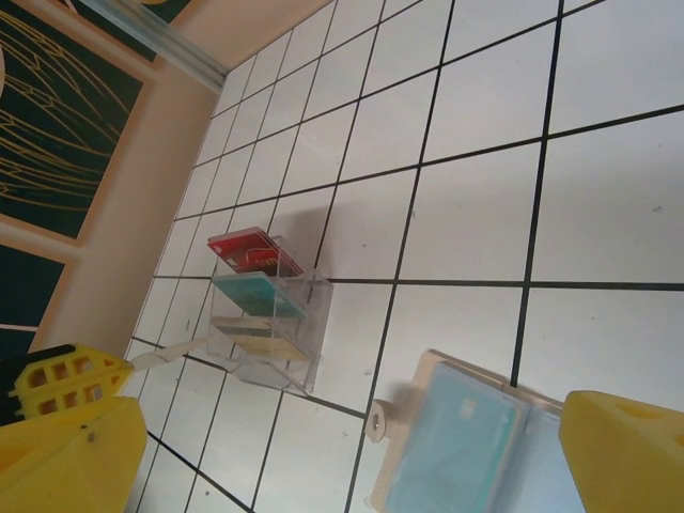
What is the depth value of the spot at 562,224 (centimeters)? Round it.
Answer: 25 cm
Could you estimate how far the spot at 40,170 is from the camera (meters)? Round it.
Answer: 0.64 m
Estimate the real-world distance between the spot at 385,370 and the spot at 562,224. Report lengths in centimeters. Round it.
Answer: 15 cm
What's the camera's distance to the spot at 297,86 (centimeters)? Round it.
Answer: 55 cm
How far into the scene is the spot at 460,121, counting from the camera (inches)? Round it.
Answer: 13 in
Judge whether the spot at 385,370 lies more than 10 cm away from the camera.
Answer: yes
